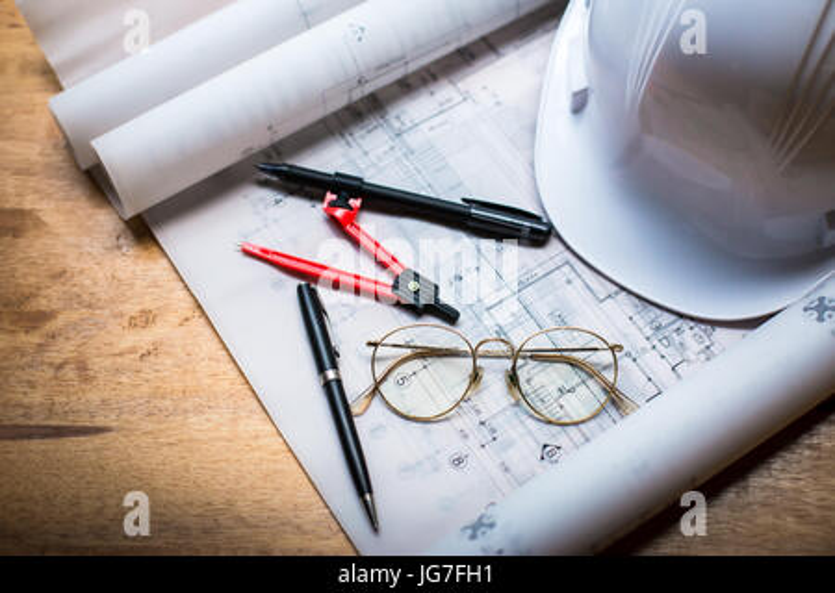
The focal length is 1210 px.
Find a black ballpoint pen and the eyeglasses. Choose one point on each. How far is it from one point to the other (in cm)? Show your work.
Black ballpoint pen: at (423, 204), depth: about 62.4 cm
Eyeglasses: at (533, 373), depth: about 59.8 cm
Gap in the image plane: about 10.1 cm
Depth gap = 62.4 - 59.8 = 2.6 cm
Distance = sqrt(gap in the image plane^2 + depth gap^2) = sqrt(10.1^2 + 2.6^2) = 10.4 cm
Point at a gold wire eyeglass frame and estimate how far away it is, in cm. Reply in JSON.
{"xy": [511, 373], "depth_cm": 59.4}
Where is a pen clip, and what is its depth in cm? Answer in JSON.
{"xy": [505, 210], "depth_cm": 62.3}
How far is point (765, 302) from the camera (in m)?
0.601
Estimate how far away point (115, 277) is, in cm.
61.7
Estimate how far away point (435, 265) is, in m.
0.620
